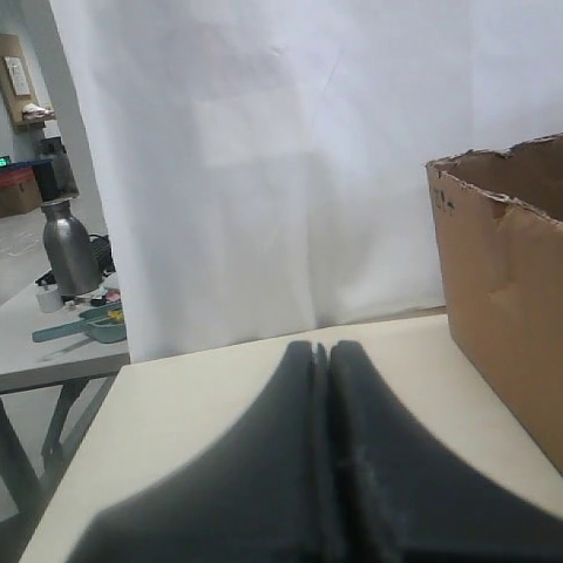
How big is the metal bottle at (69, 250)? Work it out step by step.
Physical size ≈ 16.8 cm
Edges: (54, 201), (83, 294)
Apparent size = √((83 - 54)² + (294 - 201)²) = 97 px
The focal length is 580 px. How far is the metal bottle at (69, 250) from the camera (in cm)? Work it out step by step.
Distance from the camera = focal length · physical size / apparent size = 580 · 16.8 / 97 = 100.5 cm
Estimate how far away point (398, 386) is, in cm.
55.7
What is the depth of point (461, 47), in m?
0.619
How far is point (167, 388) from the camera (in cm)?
63.2
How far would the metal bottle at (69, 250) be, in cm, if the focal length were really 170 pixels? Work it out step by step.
Distance from the camera = focal length · physical size / apparent size = 170 · 16.8 / 97 = 29.4 cm
